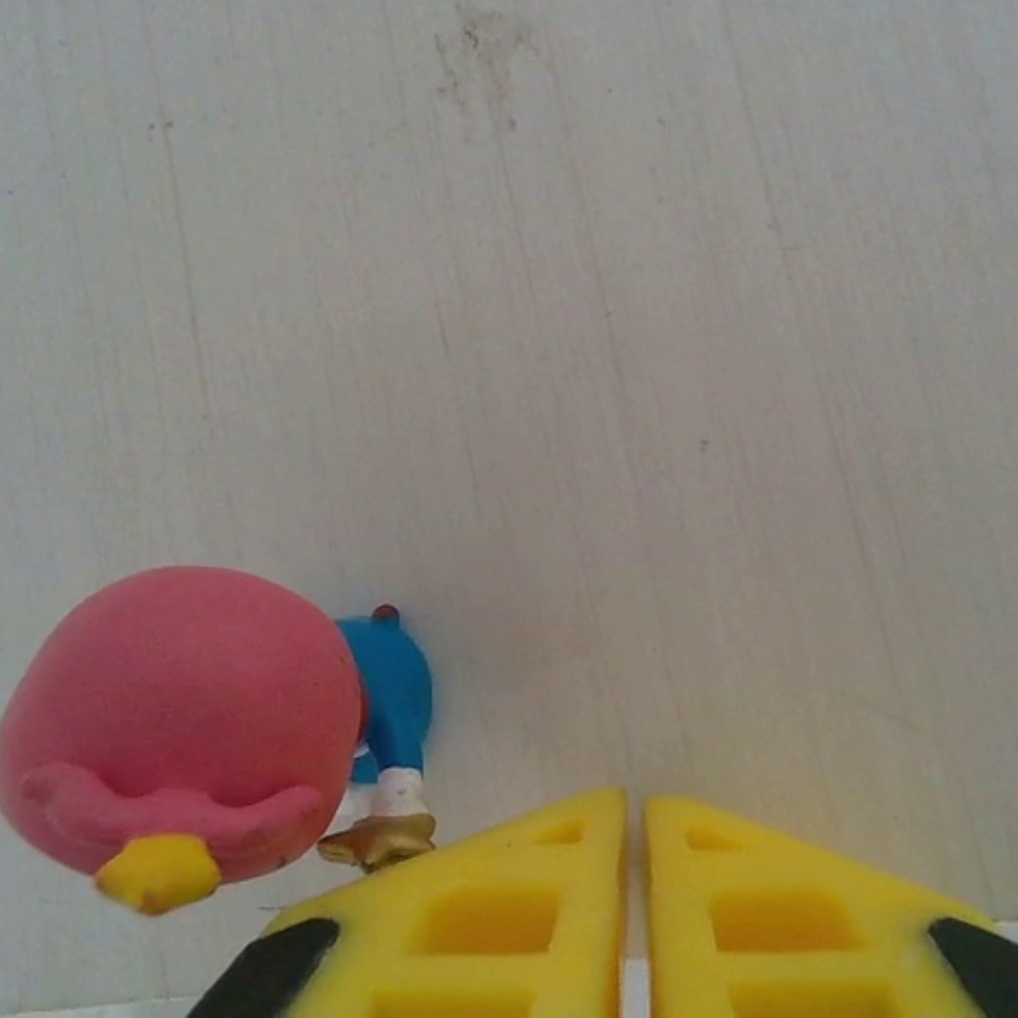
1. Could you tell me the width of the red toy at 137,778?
Approximately 1.1 inches
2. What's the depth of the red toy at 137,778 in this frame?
Approximately 2.6 inches
